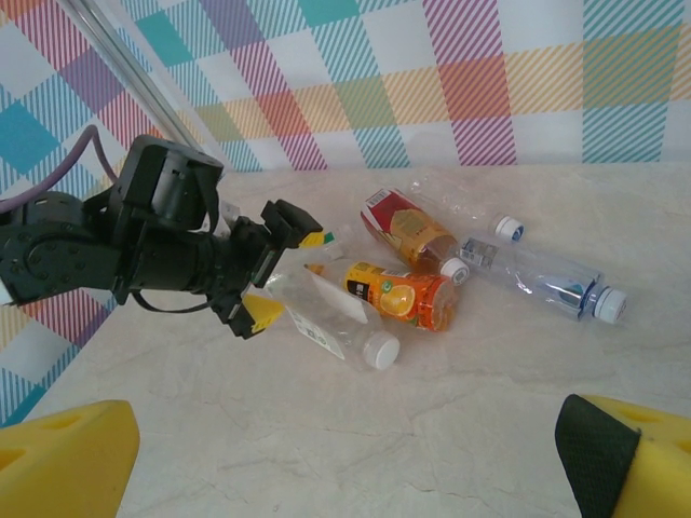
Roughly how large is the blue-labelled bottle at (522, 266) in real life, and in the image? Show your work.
Actual size ≈ 17.7 cm
Edges: (462, 239), (622, 311)
Apparent size = √((622 - 462)² + (311 - 239)²) = 175 px
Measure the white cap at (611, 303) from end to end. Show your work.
Actual size ≈ 3.2 cm
Edges: (603, 321), (617, 291)
Apparent size = √((617 - 603)² + (321 - 291)²) = 33 px
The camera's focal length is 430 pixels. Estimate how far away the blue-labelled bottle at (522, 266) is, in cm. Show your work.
Distance = focal length · actual size / apparent size = 430 · 17.7 / 175 = 43.5 cm
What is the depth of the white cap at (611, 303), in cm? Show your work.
Distance = focal length · actual size / apparent size = 430 · 3.2 / 33 = 41.7 cm
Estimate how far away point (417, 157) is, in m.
0.714
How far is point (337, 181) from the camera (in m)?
0.785
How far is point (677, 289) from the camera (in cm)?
42.4
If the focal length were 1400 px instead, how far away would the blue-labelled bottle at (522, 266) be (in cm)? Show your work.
Distance = focal length · actual size / apparent size = 1400 · 17.7 / 175 = 141.6 cm
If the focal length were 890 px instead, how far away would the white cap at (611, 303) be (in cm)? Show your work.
Distance = focal length · actual size / apparent size = 890 · 3.2 / 33 = 86.3 cm
